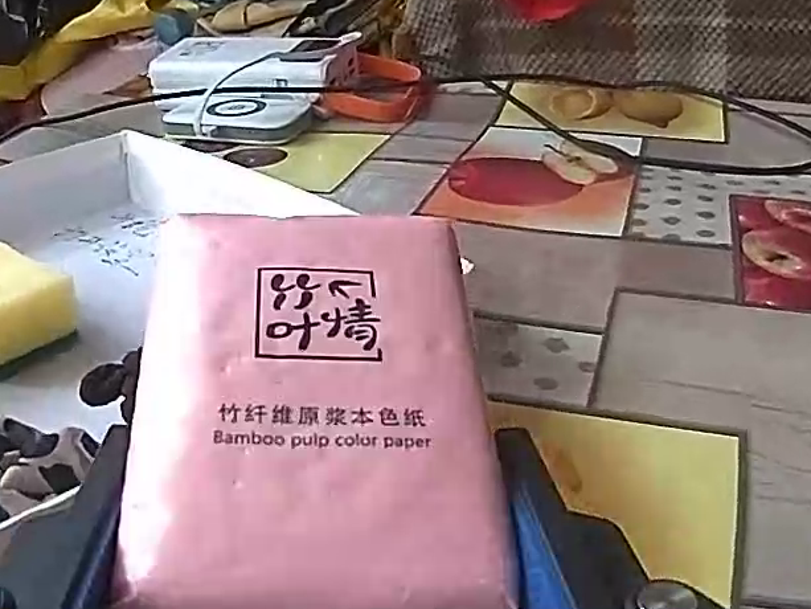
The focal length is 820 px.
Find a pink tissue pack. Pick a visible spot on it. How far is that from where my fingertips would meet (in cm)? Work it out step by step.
Where the fingertips would meet: at (325, 460), depth ≈ 12.9 cm
Pink tissue pack: at (316, 528), depth ≈ 9.2 cm
Ahead = object depth − fingertip depth = 9.2 − 12.9 = -3.7 cm
Right of the fingertips ≈ -0.1 cm
Down from the fingertips ≈ -0.2 cm
Straight-line distance = √(ahead² + right² + down²) = √((-3.7)² + (-0.1)² + (-0.2)²) = 3.7 cm
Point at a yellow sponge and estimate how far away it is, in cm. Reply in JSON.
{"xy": [0, 301], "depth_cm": 28.8}
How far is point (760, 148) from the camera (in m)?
0.452
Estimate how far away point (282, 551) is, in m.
0.090
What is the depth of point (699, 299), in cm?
31.0
